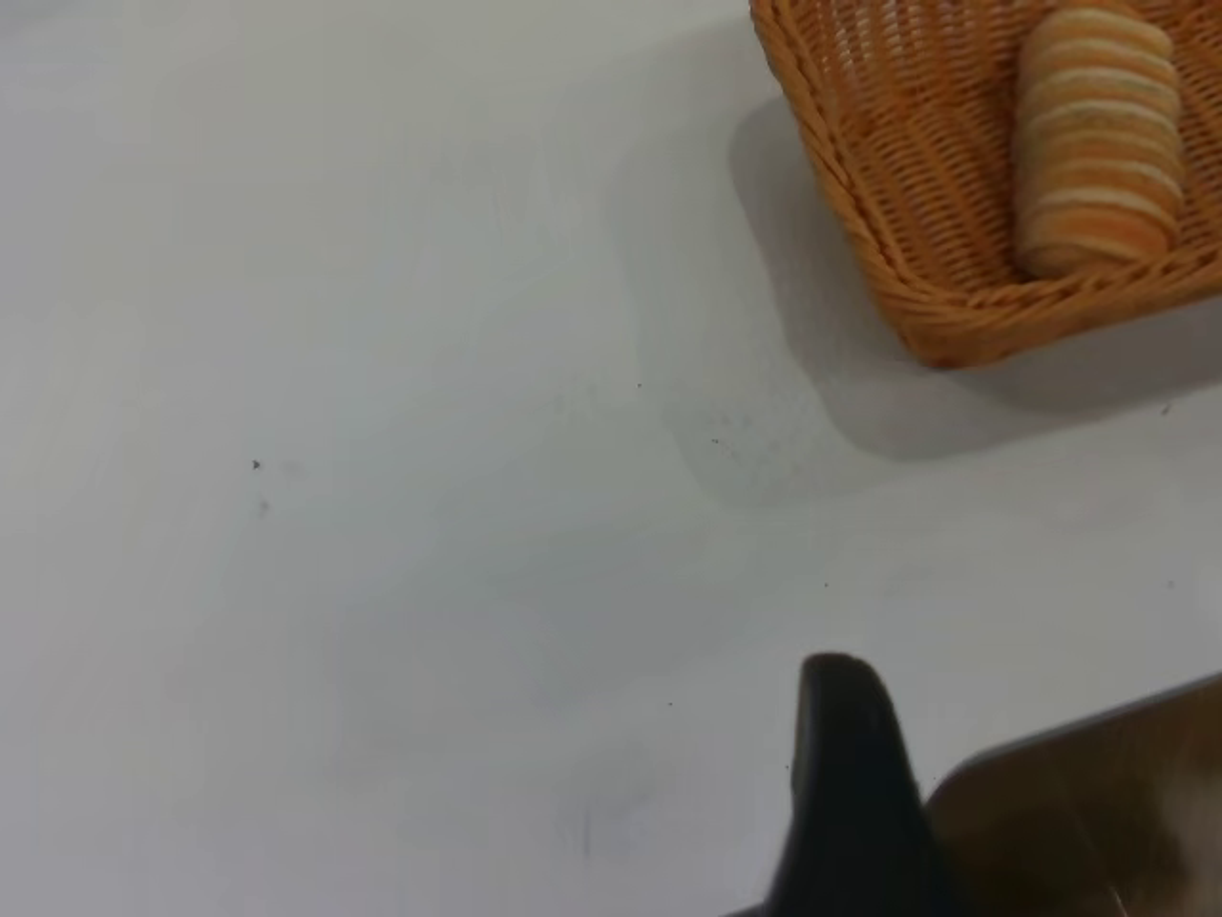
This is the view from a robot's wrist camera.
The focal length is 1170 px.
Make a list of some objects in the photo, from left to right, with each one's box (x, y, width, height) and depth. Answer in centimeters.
1. brown wicker basket: [752, 0, 470, 367], 53.1 cm
2. bread loaf: [1014, 0, 170, 277], 46.2 cm

